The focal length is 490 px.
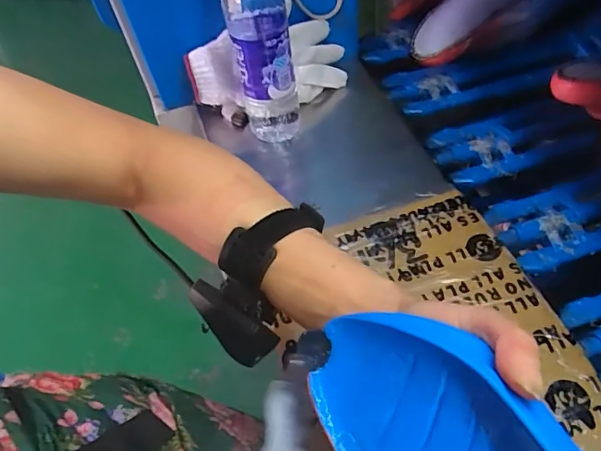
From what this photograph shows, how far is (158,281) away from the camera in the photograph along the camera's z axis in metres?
1.34

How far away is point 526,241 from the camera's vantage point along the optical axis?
51.7 cm

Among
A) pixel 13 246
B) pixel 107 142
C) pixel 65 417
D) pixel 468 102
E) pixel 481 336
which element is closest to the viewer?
pixel 481 336

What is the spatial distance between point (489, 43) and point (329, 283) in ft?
1.93

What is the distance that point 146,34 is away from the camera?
0.64m

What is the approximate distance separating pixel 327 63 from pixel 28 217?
1.00 metres

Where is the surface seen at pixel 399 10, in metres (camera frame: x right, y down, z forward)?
(0.162, -0.343, 0.815)

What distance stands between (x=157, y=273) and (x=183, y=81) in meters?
0.79

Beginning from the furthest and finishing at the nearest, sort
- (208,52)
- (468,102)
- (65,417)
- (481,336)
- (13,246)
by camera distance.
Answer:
1. (13,246)
2. (468,102)
3. (208,52)
4. (65,417)
5. (481,336)

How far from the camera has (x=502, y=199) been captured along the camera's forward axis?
562 mm

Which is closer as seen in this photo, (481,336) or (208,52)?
(481,336)

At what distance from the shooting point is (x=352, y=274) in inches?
11.63

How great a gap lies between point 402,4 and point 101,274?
39.13 inches

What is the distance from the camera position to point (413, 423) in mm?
237

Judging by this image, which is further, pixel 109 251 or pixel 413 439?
pixel 109 251

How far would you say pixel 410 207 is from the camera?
1.699 feet

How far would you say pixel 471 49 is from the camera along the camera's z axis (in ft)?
2.41

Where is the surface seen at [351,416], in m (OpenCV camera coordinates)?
(0.029, 0.107, 0.262)

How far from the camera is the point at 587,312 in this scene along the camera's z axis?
1.482 feet

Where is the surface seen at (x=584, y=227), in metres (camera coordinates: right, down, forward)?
(0.317, 0.003, 0.524)

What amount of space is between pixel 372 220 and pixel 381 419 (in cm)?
28.6

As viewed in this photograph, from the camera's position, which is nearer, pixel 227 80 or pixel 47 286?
pixel 227 80

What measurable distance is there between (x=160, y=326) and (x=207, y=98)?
33.93 inches
